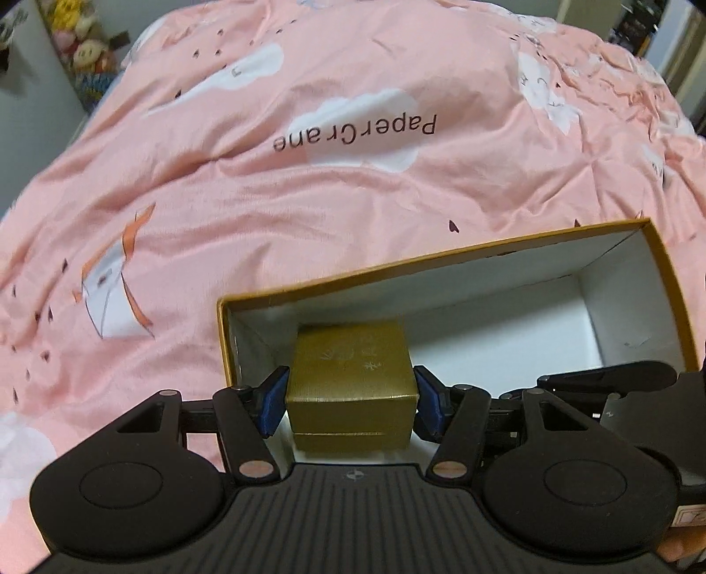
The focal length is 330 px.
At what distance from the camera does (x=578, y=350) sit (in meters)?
0.26

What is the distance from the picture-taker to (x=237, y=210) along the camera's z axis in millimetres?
264

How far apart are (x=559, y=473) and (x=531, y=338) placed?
0.23 meters

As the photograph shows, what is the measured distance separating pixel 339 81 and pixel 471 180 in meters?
0.18

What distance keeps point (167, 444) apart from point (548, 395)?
106 millimetres

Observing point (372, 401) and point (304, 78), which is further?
point (304, 78)

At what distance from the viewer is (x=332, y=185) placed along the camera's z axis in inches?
12.11

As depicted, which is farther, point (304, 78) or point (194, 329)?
point (304, 78)

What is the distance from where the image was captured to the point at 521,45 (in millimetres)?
388

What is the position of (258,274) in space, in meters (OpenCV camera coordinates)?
(-0.073, -0.016, 0.246)

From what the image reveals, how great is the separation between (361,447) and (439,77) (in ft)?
1.15

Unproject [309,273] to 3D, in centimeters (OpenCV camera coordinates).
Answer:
(-3.4, -1.7, 25.4)

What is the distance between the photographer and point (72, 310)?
8.10 inches

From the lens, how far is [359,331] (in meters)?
0.17

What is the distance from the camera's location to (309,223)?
0.28 m

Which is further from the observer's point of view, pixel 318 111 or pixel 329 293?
pixel 318 111

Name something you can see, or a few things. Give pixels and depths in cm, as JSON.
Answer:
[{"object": "small gold gift box", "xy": [351, 375], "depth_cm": 13.5}, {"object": "open cardboard box", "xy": [435, 256], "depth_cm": 14.9}, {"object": "pink quilt", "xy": [309, 212], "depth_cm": 28.0}]

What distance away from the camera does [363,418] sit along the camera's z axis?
12.7 centimetres
